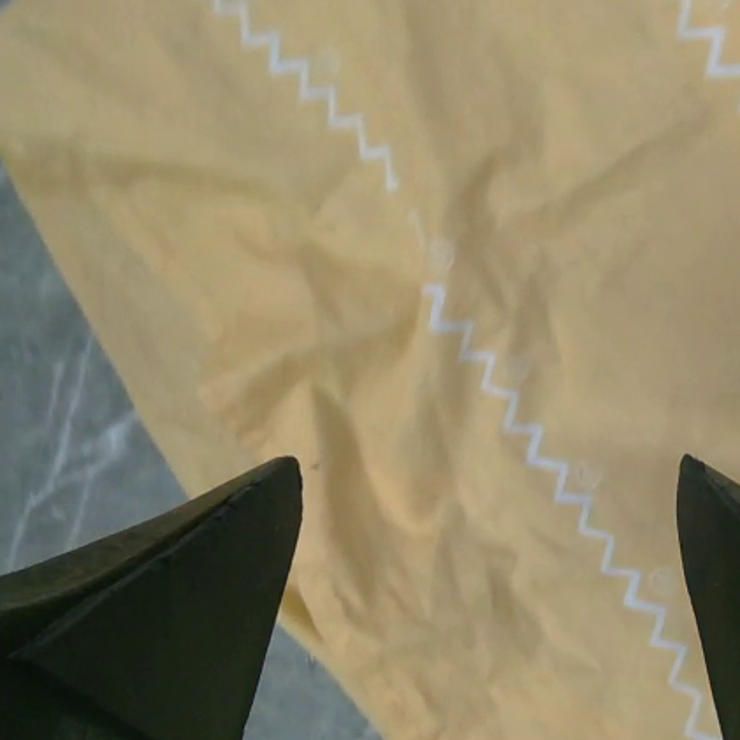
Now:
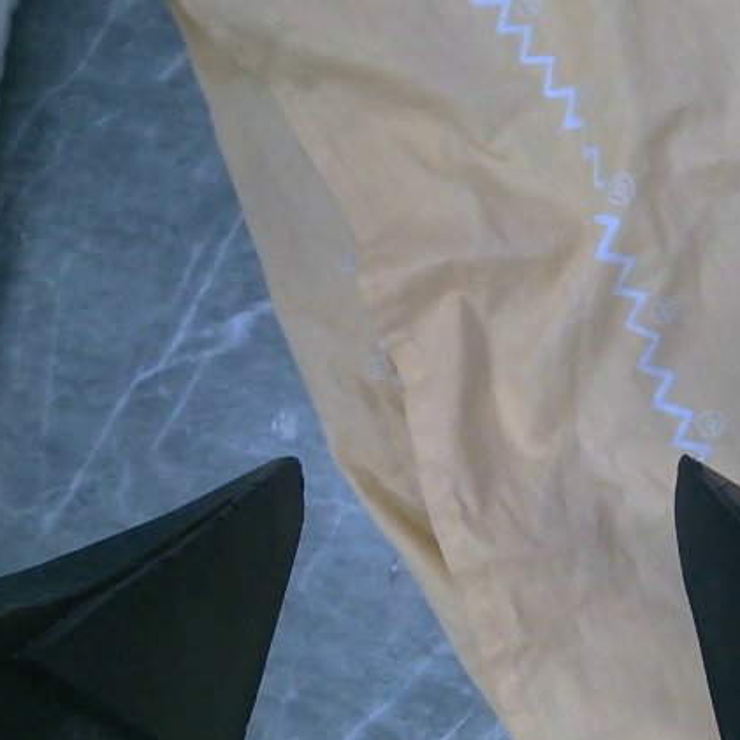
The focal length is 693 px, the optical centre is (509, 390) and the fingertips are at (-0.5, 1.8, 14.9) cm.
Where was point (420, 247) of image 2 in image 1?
[261, 340]
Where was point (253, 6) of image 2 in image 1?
[45, 117]
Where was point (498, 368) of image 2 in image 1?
[365, 448]
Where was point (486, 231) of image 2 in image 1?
[320, 314]
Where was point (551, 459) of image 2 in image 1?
[436, 533]
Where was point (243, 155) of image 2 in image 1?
[78, 266]
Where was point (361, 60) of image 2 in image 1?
[167, 153]
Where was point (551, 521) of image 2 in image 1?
[441, 600]
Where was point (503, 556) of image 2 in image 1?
[396, 646]
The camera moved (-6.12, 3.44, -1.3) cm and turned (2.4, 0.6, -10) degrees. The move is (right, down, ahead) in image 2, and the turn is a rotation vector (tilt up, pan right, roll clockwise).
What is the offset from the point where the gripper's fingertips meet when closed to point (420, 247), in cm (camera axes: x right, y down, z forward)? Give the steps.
In image 1: (261, 340)
Lens distortion: small
Without the rotation = (261, 340) rotated by (-2.4, -0.6, 10) degrees = (264, 326)
Parallax in x = 264 - 420 = -156 px
Pixels from centre = 264 - 509 = -245 px
Depth = (focal length * move right - pixels from centre * move ahead) / parallax = (693 * (-6.12) - (-245) * (-1.3)) / (-156) = (-4241.16 - 318.5) / (-156) = -4559.66 / (-156) = 29.2 cm
Right of the camera = (x - centre x) * depth / focal length = (420 - 509) * 29.2 / 693 = -3.8 cm
Down from the camera = (y - centre y) * depth / focal length = (247 - 390) * 29.2 / 693 = -6.0 cm
From the fingertips = (right, down, depth) - fingertips = (-3.8, -6.0, 29.2) - (-0.5, 1.8, 14.9) = (-3.3, -7.8, 14.3) cm
Between the fingers? no
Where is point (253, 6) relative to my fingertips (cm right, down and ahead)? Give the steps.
In image 1: (45, 117)
Lens distortion: small
Without the rotation = (45, 117) rotated by (-2.4, -0.6, 10) degrees = (94, 73)
Parallax in x = 94 - 253 = -159 px
Pixels from centre = 94 - 509 = -415 px
Depth = (focal length * move right - pixels from centre * move ahead) / parallax = (693 * (-6.12) - (-415) * (-1.3)) / (-159) = (-4241.16 - 539.5) / (-159) = -4780.66 / (-159) = 30.1 cm
Right of the camera ≈ -11.3 cm
Down from the camera ≈ -16.9 cm
From the fingertips = (right, down, depth) - fingertips = (-11.3, -16.9, 30.1) - (-0.5, 1.8, 14.9) = (-10.8, -18.7, 15.2) cm
Between the fingers? no
